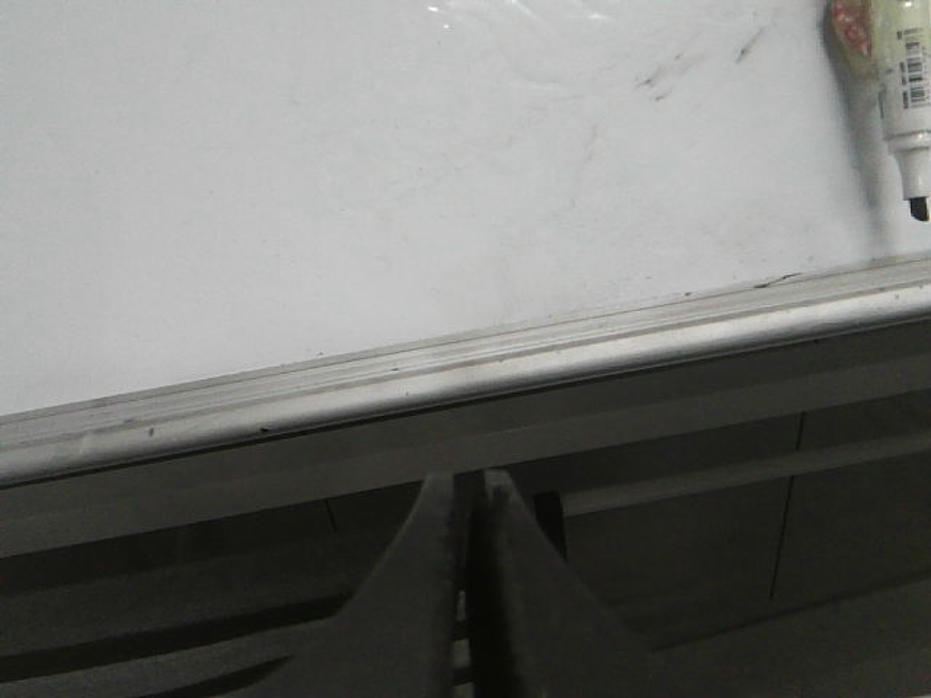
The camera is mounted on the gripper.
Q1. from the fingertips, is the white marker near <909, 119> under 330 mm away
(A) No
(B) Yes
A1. (B) Yes

